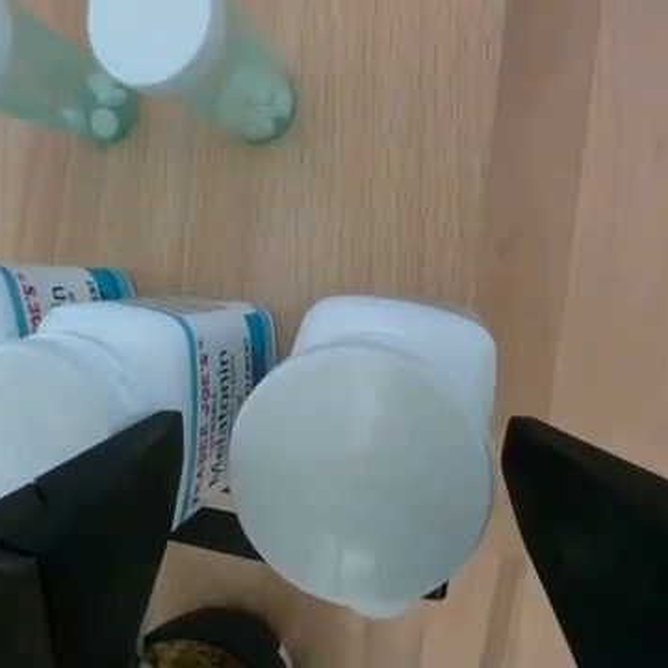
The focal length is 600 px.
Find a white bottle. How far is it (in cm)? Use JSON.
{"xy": [370, 472], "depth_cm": 8.7}
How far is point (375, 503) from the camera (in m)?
0.09
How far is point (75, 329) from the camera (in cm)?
11.9
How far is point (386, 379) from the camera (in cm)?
8.6
